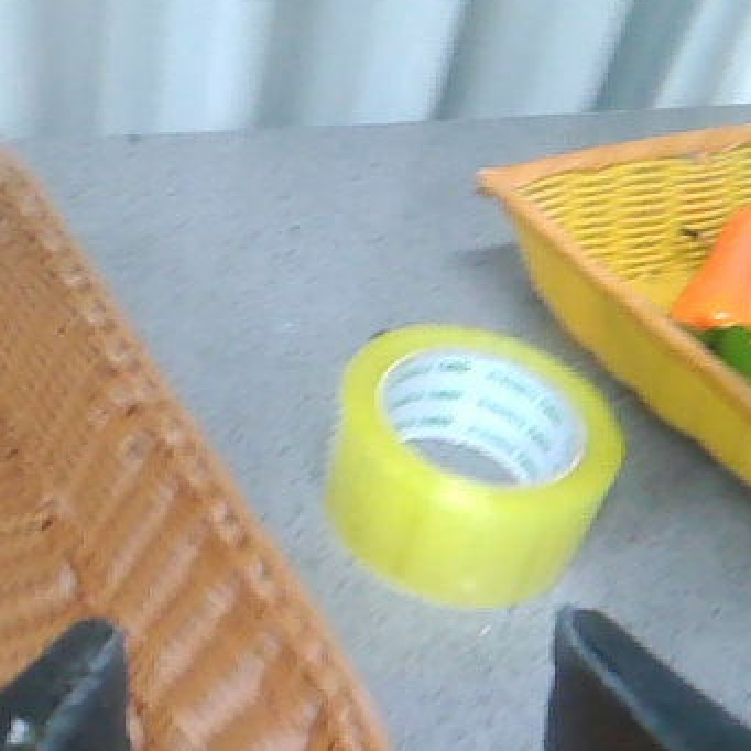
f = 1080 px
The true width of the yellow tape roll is 0.099 metres.
